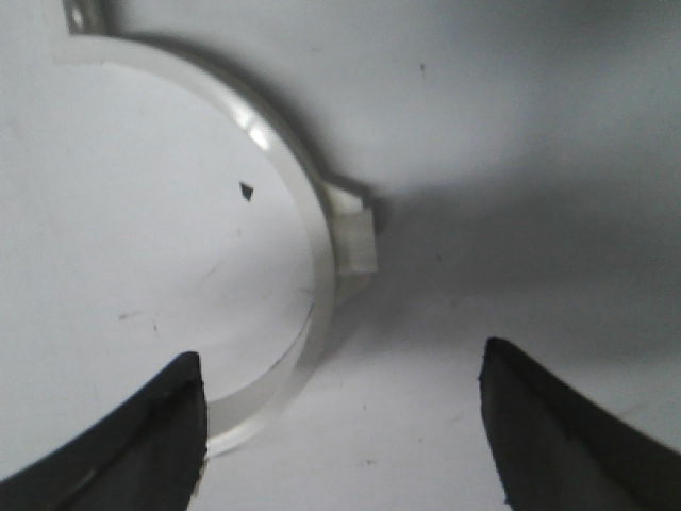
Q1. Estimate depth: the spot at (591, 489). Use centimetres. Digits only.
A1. 7.0

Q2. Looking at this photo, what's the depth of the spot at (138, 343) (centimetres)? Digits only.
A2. 17.7

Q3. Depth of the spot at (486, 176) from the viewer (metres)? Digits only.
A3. 0.156

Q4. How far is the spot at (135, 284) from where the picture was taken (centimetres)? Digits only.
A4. 17.1

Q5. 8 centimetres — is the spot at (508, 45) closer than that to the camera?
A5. no

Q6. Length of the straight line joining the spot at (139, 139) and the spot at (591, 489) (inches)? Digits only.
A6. 5.6

